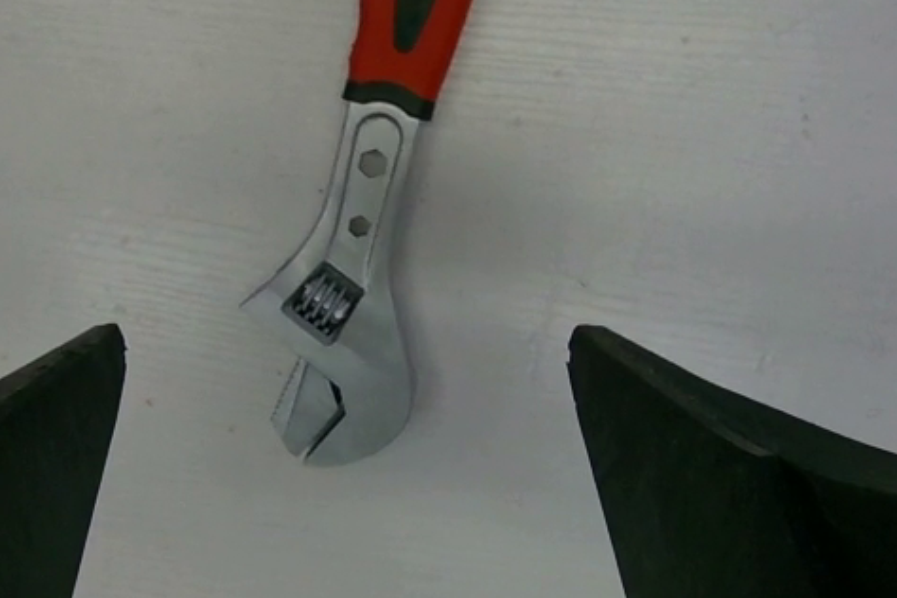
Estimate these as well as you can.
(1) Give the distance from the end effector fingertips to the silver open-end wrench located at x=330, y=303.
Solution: The silver open-end wrench located at x=330, y=303 is 9.3 cm away.
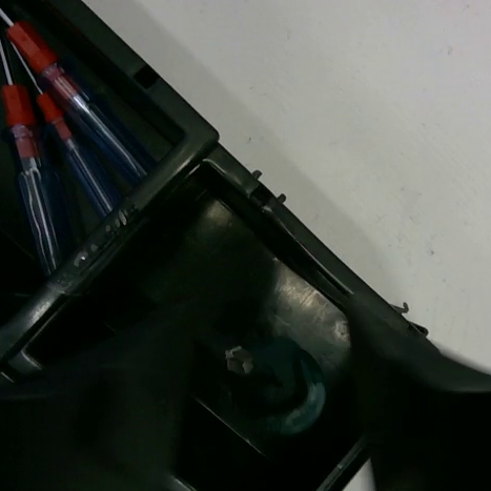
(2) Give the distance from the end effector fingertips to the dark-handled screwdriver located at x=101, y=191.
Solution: The dark-handled screwdriver located at x=101, y=191 is 12.1 cm away.
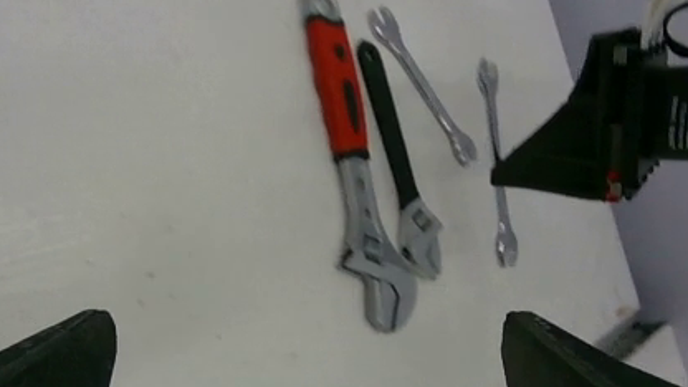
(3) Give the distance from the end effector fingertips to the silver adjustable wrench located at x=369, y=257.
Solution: The silver adjustable wrench located at x=369, y=257 is 29.1 cm away.
